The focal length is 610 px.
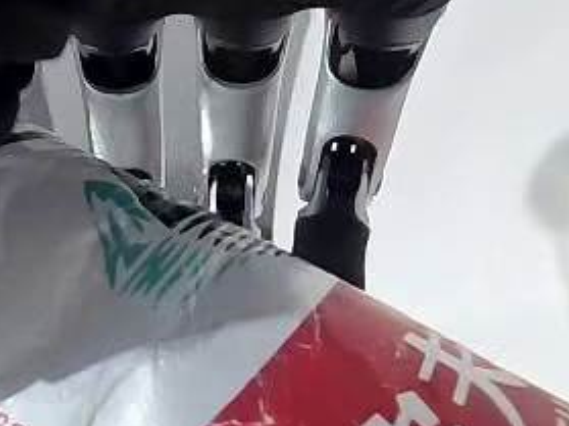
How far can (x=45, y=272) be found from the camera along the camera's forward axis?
79 mm

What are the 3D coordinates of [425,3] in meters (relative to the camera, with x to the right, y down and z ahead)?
(0.018, -0.028, 0.093)

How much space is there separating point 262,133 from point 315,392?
0.088 metres

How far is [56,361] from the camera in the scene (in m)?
0.073

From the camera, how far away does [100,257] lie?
8.2 centimetres

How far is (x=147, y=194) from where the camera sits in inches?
3.70

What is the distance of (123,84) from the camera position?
0.130 meters

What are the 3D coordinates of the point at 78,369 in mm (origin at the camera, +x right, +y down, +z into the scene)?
(-26, 20, 72)

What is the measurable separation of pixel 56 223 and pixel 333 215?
7.7 centimetres

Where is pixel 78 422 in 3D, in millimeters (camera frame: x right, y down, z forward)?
(-25, 25, 69)

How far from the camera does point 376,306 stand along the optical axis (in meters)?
0.088

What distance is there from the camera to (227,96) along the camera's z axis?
0.458ft

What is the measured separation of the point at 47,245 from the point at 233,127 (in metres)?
0.071

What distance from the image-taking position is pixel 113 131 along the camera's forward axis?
0.137 meters

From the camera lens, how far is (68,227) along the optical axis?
0.084 m
